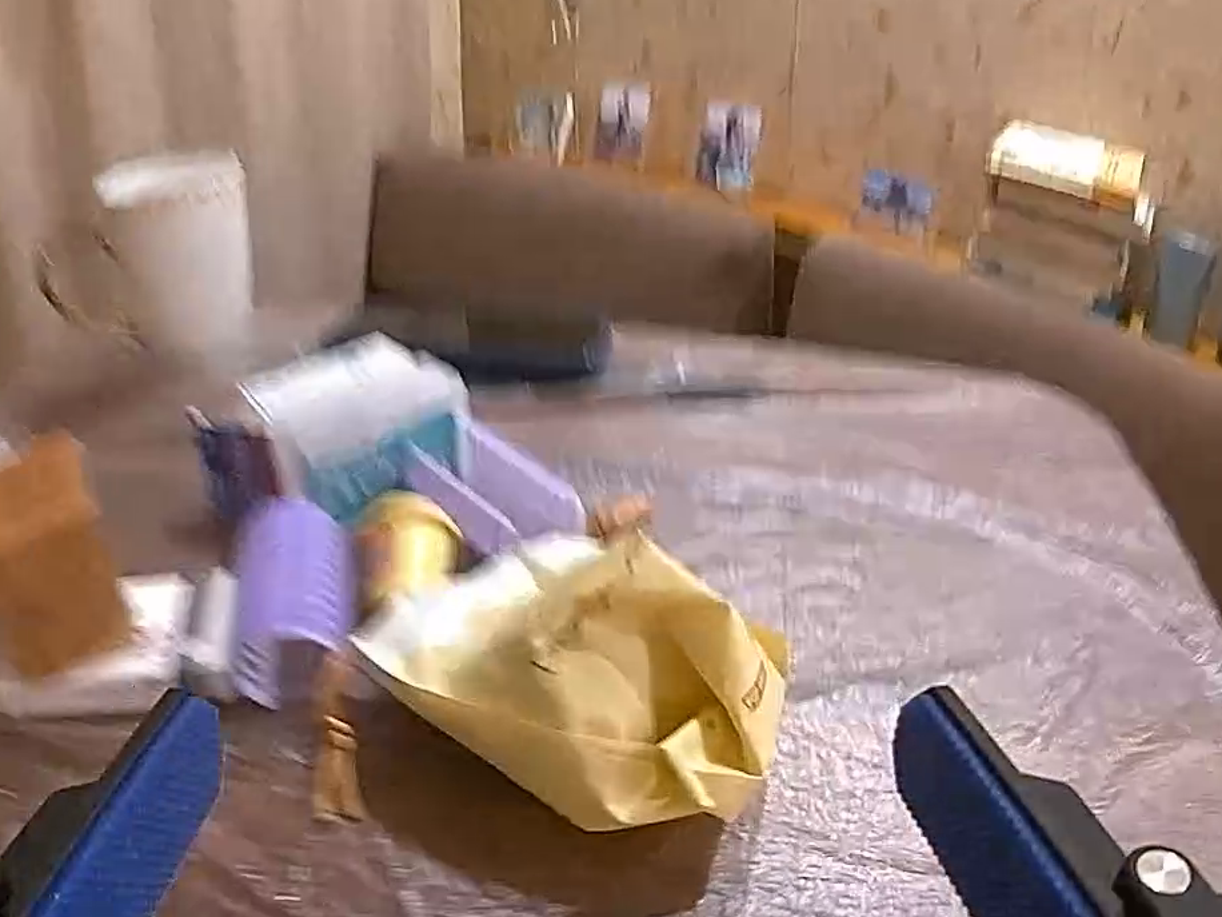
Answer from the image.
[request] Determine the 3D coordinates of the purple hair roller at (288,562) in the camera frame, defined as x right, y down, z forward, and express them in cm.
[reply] (-9.8, 3.2, 28.4)
